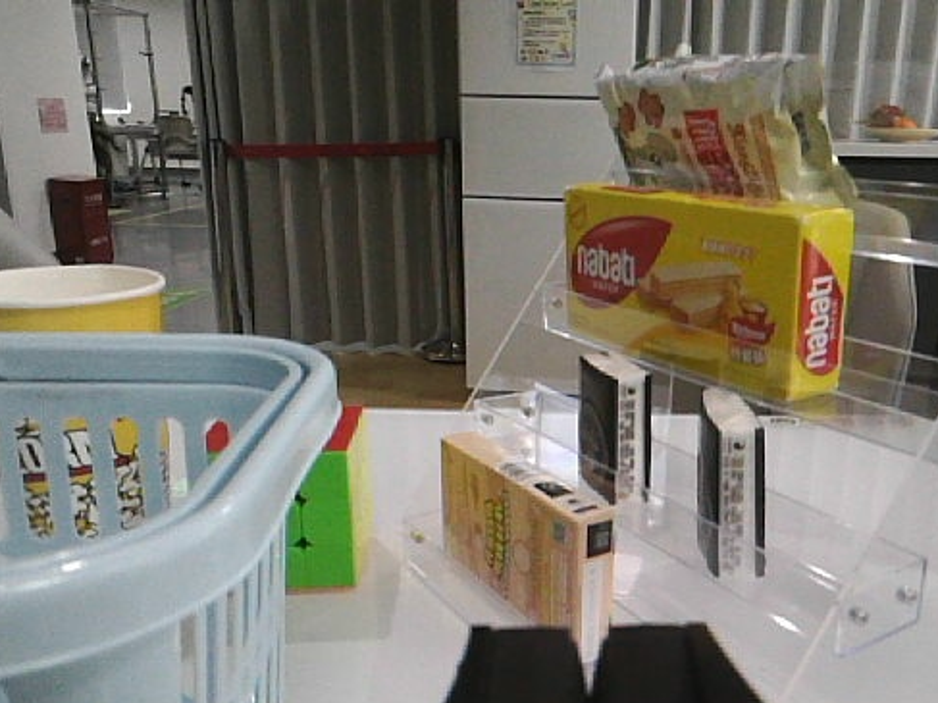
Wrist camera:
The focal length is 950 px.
For the yellow box @ (717, 287), the width is 94 millimetres.
